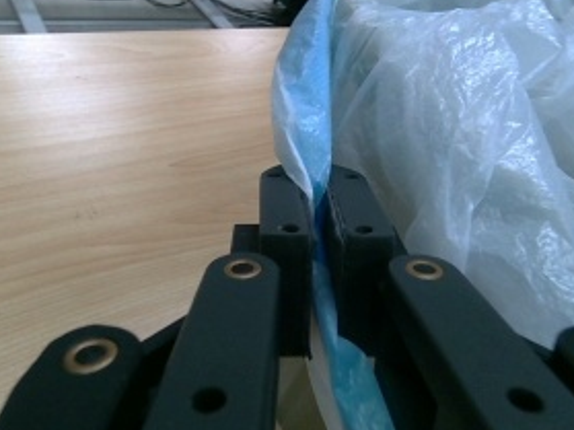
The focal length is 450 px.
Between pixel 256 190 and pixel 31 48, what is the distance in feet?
0.82

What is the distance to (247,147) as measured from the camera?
39.5 centimetres

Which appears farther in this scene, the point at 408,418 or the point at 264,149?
the point at 264,149

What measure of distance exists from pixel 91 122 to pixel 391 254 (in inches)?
13.21

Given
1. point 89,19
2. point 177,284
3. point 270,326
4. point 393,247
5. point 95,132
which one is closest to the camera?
point 270,326

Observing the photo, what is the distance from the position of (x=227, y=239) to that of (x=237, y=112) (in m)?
0.16

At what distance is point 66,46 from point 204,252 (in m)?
0.27

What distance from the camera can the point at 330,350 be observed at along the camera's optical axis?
0.09m

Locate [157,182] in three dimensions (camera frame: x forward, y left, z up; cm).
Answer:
(33.3, 9.7, 2.5)

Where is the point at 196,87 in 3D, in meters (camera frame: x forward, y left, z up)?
(0.439, 0.089, 0.126)

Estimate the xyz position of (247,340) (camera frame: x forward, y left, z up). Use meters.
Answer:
(0.060, 0.005, -0.017)

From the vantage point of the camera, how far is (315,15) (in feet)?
0.44

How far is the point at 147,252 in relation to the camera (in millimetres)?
286

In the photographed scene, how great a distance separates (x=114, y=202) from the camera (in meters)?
0.31

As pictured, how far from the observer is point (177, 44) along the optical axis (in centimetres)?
48.8

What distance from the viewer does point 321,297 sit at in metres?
0.09

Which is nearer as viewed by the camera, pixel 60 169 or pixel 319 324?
pixel 319 324

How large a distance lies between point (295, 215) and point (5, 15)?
6.027ft

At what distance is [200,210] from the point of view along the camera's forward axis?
0.33 metres

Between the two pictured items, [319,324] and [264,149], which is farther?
[264,149]

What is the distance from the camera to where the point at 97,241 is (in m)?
0.28

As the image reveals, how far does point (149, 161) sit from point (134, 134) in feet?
0.11

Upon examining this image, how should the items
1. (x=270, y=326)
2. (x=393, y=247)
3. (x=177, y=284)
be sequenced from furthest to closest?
(x=177, y=284) → (x=393, y=247) → (x=270, y=326)
